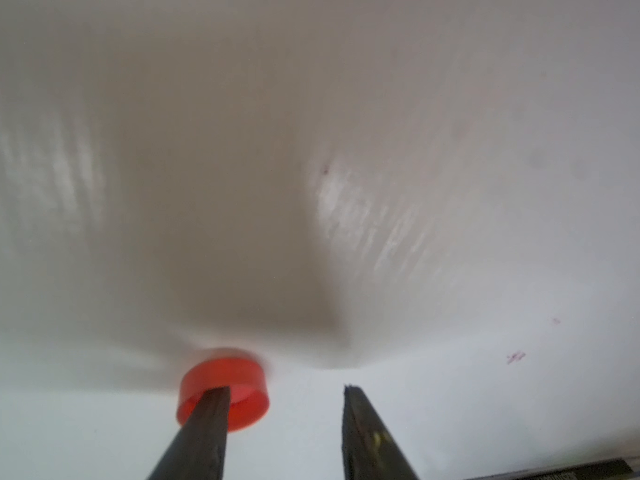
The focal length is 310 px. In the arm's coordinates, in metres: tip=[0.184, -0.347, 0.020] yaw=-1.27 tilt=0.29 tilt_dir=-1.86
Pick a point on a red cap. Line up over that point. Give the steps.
Red cap: pixel (227, 371)
Going straight down, the gripper lands at: (279, 382)
Offset right in the image ≈ -0.015 m
Offset up in the image ≈ 0.017 m
Image right, in the arm's axes = (cos(yaw), sin(yaw)) = (cos(-1.27), sin(-1.27)) = (0.296, -0.955)
Image up, in the arm's axes = (-sin(yaw), cos(yaw)) = (0.955, 0.296)
Move = offset right * image right + offset up * image up = -0.015 * (0.296, -0.955) + 0.017 * (0.955, 0.296) = (0.012, 0.019) m
Goal = tip + move = (0.184, -0.347) + (0.012, 0.019) = (0.196, -0.328) m
Distance to move = sqrt(0.012^2 + 0.019^2) = 0.022 m
Lined up before moving (within 0.02 m)? 0.022 >= 0.02, so no
